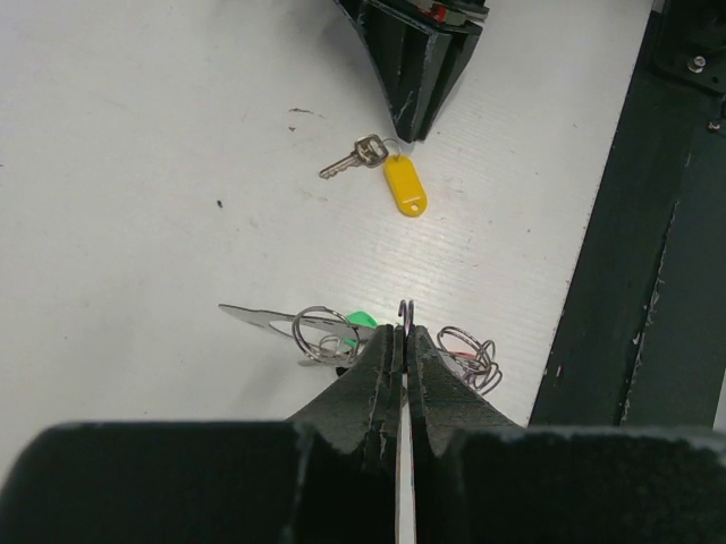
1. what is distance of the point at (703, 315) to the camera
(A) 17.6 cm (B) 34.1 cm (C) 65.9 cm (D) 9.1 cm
B
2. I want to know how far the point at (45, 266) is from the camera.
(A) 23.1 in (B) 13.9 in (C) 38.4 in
B
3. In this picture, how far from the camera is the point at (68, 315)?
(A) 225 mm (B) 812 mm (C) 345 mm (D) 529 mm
C
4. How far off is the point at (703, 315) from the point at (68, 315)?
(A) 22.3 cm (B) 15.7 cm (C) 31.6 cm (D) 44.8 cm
D
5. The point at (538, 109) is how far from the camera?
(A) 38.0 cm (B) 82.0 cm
A
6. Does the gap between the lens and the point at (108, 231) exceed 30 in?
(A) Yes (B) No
B
